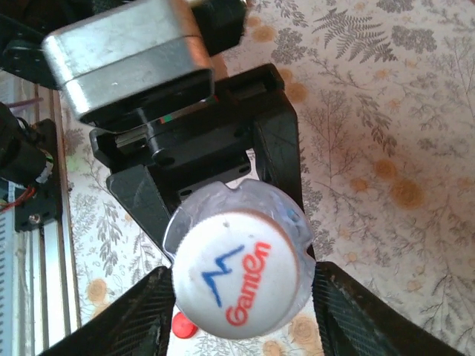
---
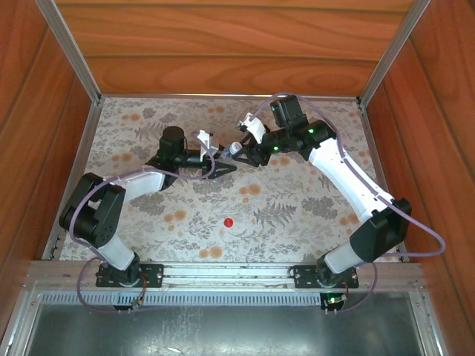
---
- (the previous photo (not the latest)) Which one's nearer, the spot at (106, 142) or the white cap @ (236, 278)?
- The white cap @ (236, 278)
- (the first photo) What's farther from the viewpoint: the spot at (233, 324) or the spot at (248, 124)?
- The spot at (248, 124)
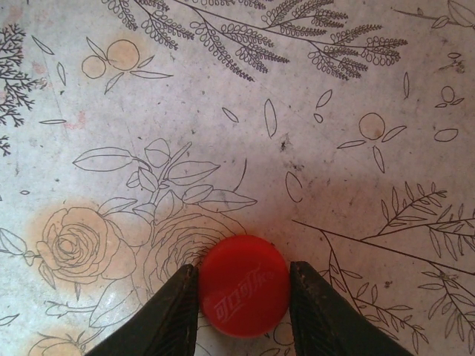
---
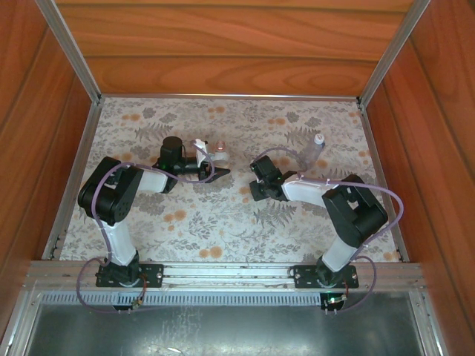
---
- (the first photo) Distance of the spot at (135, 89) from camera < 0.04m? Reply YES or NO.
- NO
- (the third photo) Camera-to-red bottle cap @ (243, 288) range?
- 0.088m
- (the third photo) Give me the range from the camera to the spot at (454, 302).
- 0.097m
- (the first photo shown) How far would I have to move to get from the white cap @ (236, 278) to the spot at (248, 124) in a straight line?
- 0.089m
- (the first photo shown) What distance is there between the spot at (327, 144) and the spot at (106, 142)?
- 0.321m
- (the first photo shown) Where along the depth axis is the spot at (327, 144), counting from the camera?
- 0.399m
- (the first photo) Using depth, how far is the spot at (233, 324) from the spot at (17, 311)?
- 0.447m
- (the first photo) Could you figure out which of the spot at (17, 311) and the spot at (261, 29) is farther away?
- The spot at (261, 29)
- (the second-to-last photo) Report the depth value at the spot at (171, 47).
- 0.099m
